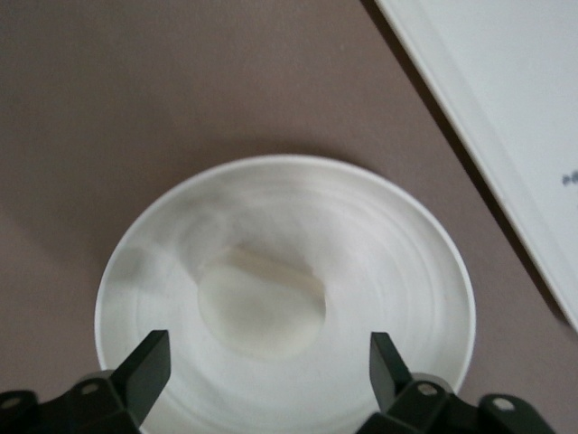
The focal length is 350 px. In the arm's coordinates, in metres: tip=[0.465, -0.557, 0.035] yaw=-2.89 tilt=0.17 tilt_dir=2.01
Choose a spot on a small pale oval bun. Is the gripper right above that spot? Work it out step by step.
Small pale oval bun: pixel (262, 303)
Where the gripper would land: (271, 316)
Error right in the picture ~ -0.004 m
Error up in the picture ~ 0.008 m
Picture right, in the arm's axes = (cos(yaw), sin(yaw)) = (cos(-2.89), sin(-2.89)) = (-0.969, -0.249)
Picture up, in the arm's axes = (-sin(yaw), cos(yaw)) = (0.249, -0.969)
Move = error right * picture right + error up * picture up = -0.004 * (-0.969, -0.249) + 0.008 * (0.249, -0.969) = (0.006, -0.007) m
Target = tip + move = (0.465, -0.557) + (0.006, -0.007) = (0.471, -0.564) m
Length of the move = sqrt(0.006**2 + (-0.007)**2) = 0.009 m
Lined up (within 0.02 m)? 0.009 < 0.02, so yes
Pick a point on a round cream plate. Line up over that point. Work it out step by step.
Round cream plate: pixel (424, 271)
Where the gripper would land: (271, 316)
Error right in the picture ~ 0.084 m
Error up in the picture ~ 0.025 m
Picture right, in the arm's axes = (cos(yaw), sin(yaw)) = (cos(-2.89), sin(-2.89)) = (-0.969, -0.249)
Picture up, in the arm's axes = (-sin(yaw), cos(yaw)) = (0.249, -0.969)
Move = error right * picture right + error up * picture up = 0.084 * (-0.969, -0.249) + 0.025 * (0.249, -0.969) = (-0.075, -0.045) m
Target = tip + move = (0.465, -0.557) + (-0.075, -0.045) = (0.390, -0.602) m
Length of the move = sqrt((-0.075)**2 + (-0.045)**2) = 0.087 m
Lined up before the move (within 0.02 m)? 0.087 >= 0.02, so no
